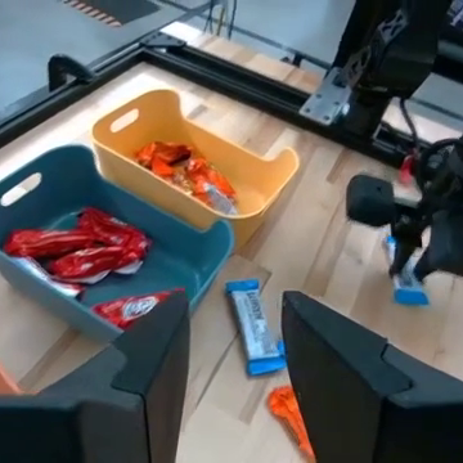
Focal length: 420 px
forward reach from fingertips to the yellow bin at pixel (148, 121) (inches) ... 16.8
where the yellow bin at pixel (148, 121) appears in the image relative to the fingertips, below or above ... above
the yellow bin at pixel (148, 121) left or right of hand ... left
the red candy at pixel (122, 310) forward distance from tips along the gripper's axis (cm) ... 22.3
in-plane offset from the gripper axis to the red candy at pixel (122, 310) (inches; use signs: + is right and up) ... (-3.0, -5.1)
